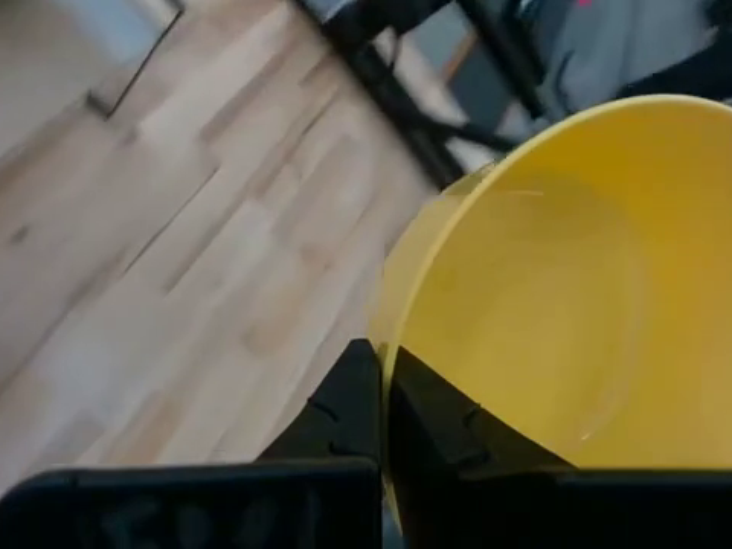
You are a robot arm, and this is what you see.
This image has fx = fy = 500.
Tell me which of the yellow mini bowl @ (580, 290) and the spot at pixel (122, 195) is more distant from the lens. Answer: In this photo, of the yellow mini bowl @ (580, 290) and the spot at pixel (122, 195), the more distant one is the spot at pixel (122, 195).
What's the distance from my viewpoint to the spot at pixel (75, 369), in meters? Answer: The spot at pixel (75, 369) is at a depth of 0.432 meters.
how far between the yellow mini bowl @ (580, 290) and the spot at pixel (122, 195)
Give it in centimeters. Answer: The distance from the yellow mini bowl @ (580, 290) to the spot at pixel (122, 195) is 48.0 centimeters.
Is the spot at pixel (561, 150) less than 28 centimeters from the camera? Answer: yep
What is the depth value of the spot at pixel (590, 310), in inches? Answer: From the lens, the spot at pixel (590, 310) is about 6.4 inches away.
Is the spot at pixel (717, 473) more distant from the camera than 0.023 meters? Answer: yep
